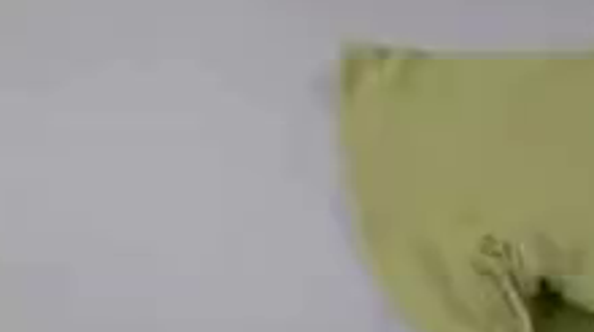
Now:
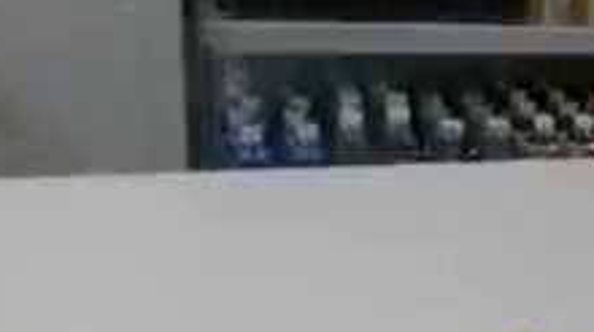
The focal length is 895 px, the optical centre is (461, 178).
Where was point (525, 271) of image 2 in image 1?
[519, 12]
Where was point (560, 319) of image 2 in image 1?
[538, 43]
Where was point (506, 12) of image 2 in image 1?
out of view
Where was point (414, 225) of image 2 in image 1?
out of view
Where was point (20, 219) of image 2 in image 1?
out of view
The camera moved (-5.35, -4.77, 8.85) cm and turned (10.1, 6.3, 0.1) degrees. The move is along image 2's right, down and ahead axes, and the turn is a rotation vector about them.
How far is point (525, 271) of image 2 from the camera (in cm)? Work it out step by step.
Match in image 1: (519, 12)
Lens distortion: small
Corrected for the turn = (519, 12) rotated by (-10.1, -6.3, -0.1) degrees = (420, 172)
Parallax in x = 420 − 525 = -105 px
Pixels from centre = 420 − 461 = -41 px
Depth = (focal length × move right − pixels from centre × move ahead) / parallax = (895 × (-5.35) − (-41) × 8.85) / (-105) = (-4788.25 − (-362.85)) / (-105) = -4425.4 / (-105) = 42.1 cm
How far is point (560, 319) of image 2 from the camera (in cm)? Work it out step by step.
Match in image 1: (538, 43)
Lens distortion: small
Corrected for the turn = (538, 43) rotated by (-10.1, -6.3, -0.1) degrees = (439, 202)
Parallax in x = 439 − 560 = -121 px
Pixels from centre = 439 − 461 = -22 px
Depth = (focal length × move right − pixels from centre × move ahead) / parallax = (895 × (-5.35) − (-22) × 8.85) / (-121) = (-4788.25 − (-194.7)) / (-121) = -4593.55 / (-121) = 38.0 cm
